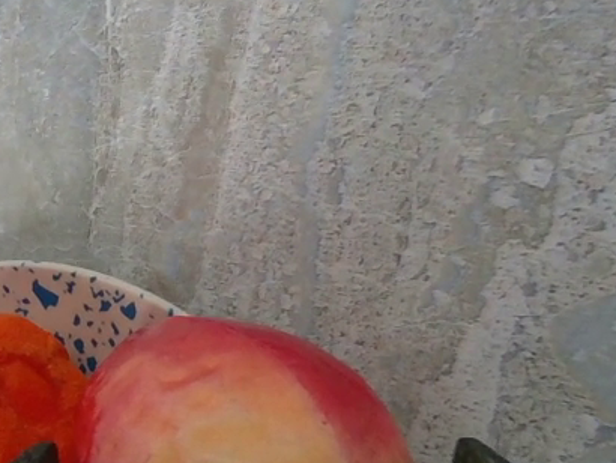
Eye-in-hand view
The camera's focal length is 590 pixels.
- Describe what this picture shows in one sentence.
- A red and yellow fruit and a bright orange item sit by a pale dish with blue speckles, against a rough, mottled grey surface, with dark gripper tips at the bottom edge.
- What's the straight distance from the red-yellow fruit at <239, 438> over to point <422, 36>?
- About 10.0 centimeters.
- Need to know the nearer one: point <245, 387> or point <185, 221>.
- Point <245, 387>.
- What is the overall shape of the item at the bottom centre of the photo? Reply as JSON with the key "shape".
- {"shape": "rounded"}
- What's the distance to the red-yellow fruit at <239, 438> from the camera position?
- About 6.6 centimeters.
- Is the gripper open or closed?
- The gripper is open.
